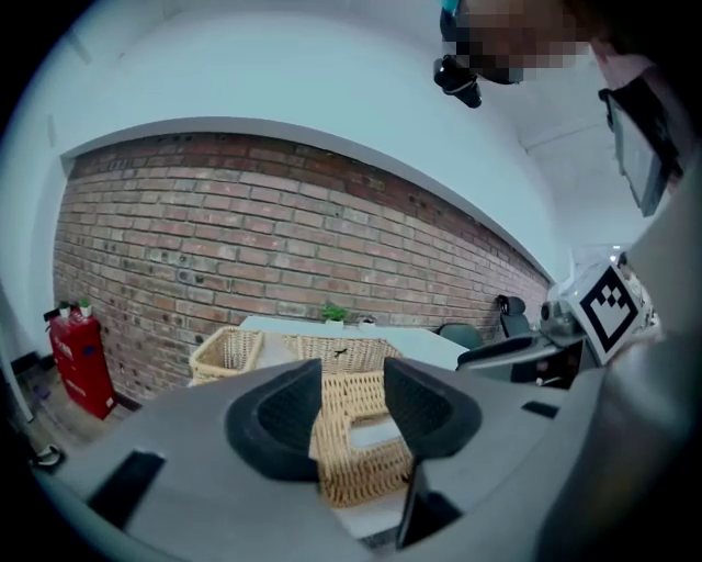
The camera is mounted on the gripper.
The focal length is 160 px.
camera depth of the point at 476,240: 896 millimeters
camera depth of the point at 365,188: 647 millimeters
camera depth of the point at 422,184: 656 millimeters
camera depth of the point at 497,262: 1000 millimeters
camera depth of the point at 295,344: 250 millimeters
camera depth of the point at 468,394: 48 millimeters
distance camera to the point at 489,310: 1004 millimeters
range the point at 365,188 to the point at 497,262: 1120 millimeters
